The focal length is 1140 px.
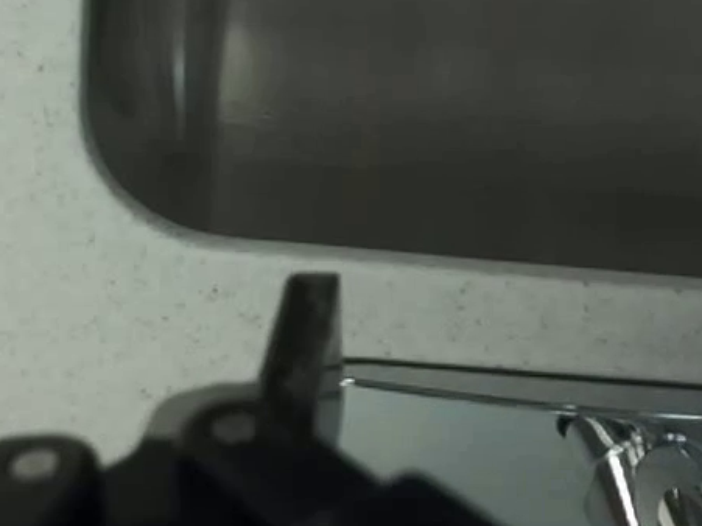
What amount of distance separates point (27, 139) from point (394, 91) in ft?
0.642

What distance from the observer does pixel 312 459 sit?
0.113 metres

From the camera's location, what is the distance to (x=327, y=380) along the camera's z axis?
0.136 metres

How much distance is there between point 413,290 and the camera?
359mm

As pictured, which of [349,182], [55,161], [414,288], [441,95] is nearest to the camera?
[55,161]

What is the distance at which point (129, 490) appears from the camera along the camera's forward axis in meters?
0.117

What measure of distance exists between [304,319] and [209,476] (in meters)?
0.033

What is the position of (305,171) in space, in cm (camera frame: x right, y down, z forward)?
(-1.8, -3.7, 46.5)

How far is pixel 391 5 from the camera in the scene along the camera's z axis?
47.5 cm

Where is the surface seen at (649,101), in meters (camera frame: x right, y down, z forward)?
(0.133, -0.072, 0.495)

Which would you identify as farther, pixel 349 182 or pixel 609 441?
pixel 349 182

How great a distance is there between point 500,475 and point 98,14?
19.4cm

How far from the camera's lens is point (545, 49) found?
1.593 ft

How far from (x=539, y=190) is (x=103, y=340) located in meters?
0.216

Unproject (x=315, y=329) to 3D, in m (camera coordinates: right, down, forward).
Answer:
(-0.004, 0.008, 0.139)

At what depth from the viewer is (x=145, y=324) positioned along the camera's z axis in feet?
1.184

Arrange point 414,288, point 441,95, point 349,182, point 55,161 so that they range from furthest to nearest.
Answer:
1. point 441,95
2. point 349,182
3. point 414,288
4. point 55,161

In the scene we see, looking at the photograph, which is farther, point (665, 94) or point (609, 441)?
point (665, 94)

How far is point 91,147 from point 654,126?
0.268 metres

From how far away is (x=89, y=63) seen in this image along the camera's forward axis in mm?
332

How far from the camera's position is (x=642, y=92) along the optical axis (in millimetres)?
494

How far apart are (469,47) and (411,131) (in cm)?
4.4
